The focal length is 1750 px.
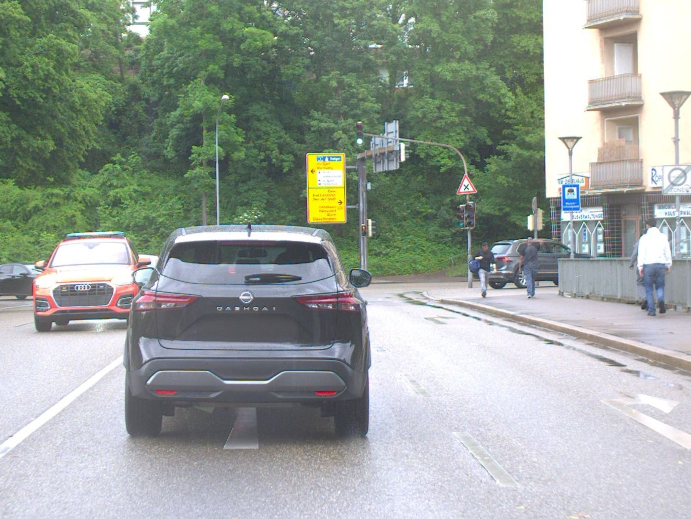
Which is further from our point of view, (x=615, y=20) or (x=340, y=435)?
(x=615, y=20)

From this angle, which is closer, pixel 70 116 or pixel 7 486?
pixel 7 486

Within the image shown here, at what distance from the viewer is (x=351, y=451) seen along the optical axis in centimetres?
1245

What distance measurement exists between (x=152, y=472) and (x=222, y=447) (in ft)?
3.77

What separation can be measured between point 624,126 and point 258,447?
5031 centimetres

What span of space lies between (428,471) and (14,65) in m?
43.5

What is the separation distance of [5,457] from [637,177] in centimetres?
4919

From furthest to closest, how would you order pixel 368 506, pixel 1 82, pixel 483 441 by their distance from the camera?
pixel 1 82 → pixel 483 441 → pixel 368 506

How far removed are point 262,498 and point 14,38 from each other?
4639 cm

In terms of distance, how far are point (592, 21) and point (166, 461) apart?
52.8 metres

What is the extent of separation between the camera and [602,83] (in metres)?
62.4

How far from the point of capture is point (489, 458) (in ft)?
38.7

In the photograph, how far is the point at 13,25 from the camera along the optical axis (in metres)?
56.4

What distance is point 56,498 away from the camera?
1029 cm

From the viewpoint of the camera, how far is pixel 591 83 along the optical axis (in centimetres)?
6302

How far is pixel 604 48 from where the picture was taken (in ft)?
204

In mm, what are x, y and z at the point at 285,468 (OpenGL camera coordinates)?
(-399, -1370, -11547)

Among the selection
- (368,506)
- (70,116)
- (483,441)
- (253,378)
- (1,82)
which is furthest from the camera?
(70,116)

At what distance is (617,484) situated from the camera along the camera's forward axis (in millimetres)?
10716

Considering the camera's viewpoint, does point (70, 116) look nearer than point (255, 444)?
No

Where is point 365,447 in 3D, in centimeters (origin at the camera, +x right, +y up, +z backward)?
(15, -133, -1252)

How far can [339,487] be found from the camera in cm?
1082

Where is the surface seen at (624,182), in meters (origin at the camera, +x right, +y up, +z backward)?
(9.54, 2.60, -60.04)
